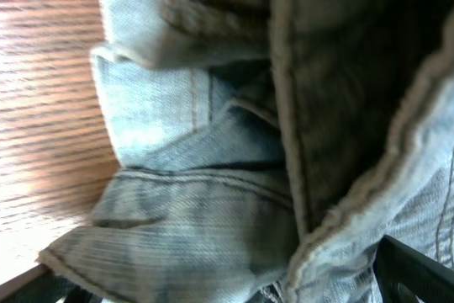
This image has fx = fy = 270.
Prompt: Side of the denim at x=308, y=151 with respect to the end effector: left or right?
1) right
2) left
Response: 1

